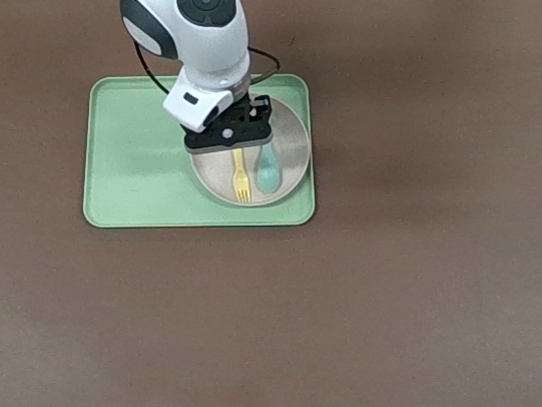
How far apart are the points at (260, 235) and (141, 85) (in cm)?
33.6
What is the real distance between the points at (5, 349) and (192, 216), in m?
0.356
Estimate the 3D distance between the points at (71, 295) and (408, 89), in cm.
67.1
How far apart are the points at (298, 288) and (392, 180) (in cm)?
24.3
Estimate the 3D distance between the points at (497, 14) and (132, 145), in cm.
70.8
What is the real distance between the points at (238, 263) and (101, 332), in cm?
24.0
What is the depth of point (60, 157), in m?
1.135
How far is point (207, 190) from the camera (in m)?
1.090
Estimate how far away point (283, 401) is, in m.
0.988
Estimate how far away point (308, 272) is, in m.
1.057
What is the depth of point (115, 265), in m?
1.067
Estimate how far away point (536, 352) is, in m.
1.007
